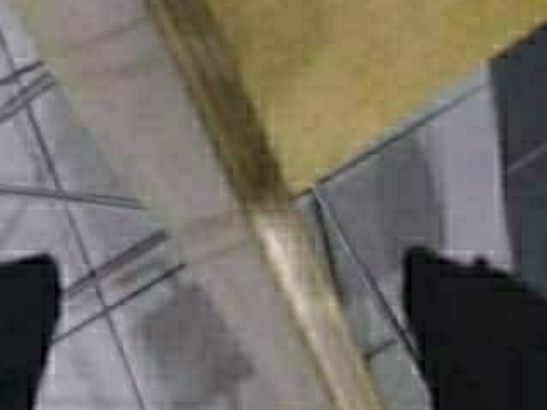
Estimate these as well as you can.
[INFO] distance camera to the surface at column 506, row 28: 719mm
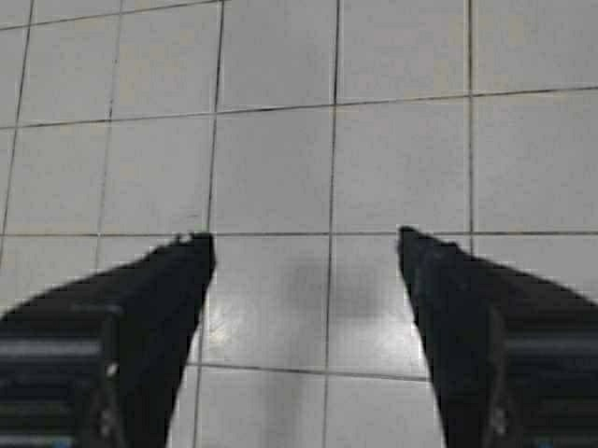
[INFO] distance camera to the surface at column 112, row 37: 1477mm
